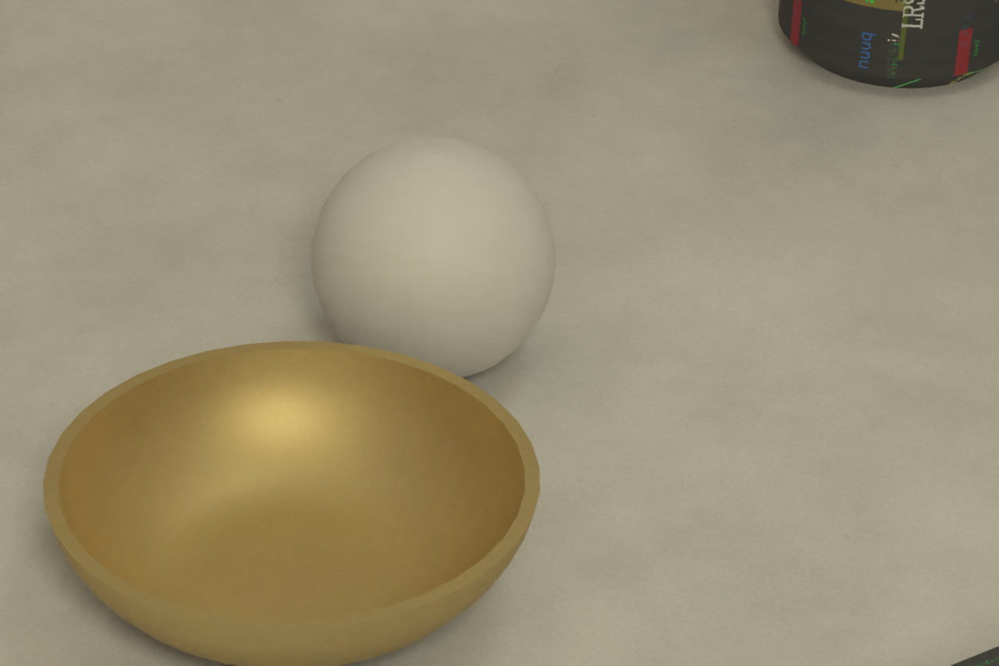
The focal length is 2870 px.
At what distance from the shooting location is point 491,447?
0.588m

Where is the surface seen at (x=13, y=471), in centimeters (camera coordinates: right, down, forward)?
(-10.4, 3.0, 61.4)

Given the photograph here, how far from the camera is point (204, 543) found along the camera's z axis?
23.12 inches

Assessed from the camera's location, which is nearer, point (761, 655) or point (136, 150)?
point (761, 655)

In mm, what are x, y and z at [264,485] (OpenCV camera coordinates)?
(-49, 32, 602)

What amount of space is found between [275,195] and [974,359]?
0.589 feet

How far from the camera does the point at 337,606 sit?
1.873 ft

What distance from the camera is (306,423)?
0.608 metres

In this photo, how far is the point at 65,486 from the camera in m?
0.568

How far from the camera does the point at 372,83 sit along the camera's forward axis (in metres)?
0.768

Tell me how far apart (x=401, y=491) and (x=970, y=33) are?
24.5cm

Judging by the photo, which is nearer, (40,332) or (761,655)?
(761,655)

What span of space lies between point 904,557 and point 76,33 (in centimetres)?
30.7

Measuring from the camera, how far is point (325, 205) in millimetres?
634

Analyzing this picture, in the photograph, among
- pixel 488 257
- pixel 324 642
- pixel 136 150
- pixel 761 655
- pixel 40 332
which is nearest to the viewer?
pixel 324 642

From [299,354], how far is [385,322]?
0.074 feet

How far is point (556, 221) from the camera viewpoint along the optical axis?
0.709 m

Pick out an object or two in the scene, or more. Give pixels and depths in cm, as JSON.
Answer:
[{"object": "bowl", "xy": [292, 501], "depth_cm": 60.1}]
